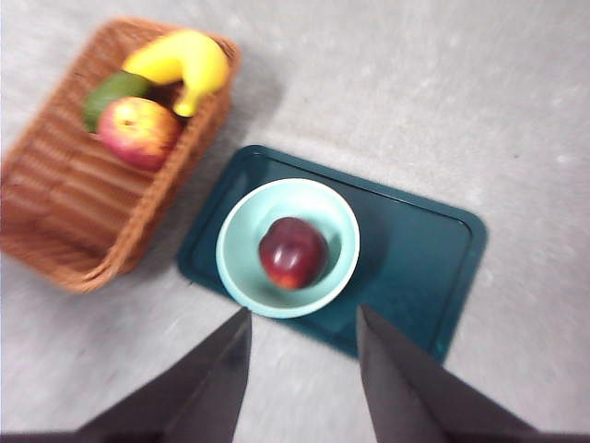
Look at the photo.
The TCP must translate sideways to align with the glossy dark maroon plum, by 0.3in to the left.
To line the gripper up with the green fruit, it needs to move 7.7in to the left.
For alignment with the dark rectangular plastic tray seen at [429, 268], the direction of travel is right.
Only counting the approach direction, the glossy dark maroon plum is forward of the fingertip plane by 7.9in.
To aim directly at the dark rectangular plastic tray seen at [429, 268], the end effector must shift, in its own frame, down.
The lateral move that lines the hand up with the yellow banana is 4.9in to the left.
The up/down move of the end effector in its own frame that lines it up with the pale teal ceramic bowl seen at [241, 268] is 3.9in down.
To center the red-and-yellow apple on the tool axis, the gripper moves 6.2in to the left and 0.2in up.
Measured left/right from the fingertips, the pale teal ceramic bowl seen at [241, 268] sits 2.1in to the left.
